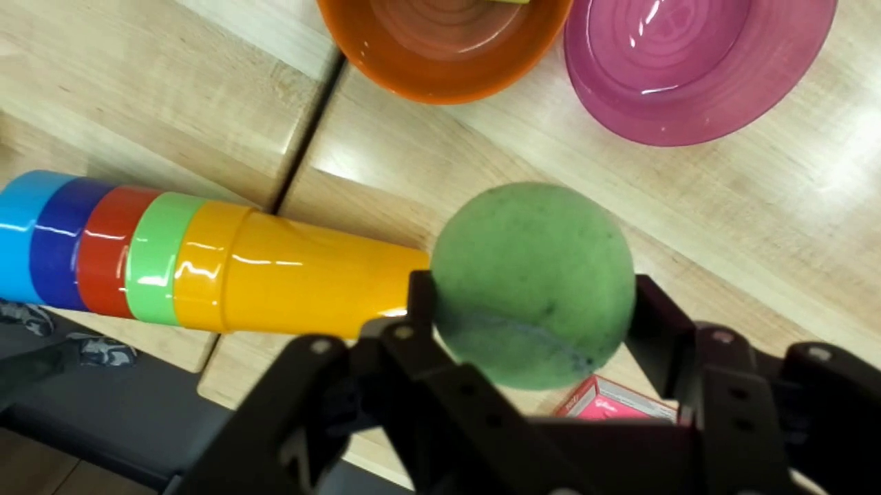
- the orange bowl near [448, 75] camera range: 26.8 centimetres
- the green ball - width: 5.5 centimetres
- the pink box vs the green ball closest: The green ball
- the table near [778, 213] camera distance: 32.7 centimetres
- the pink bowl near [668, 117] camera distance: 27.6 centimetres
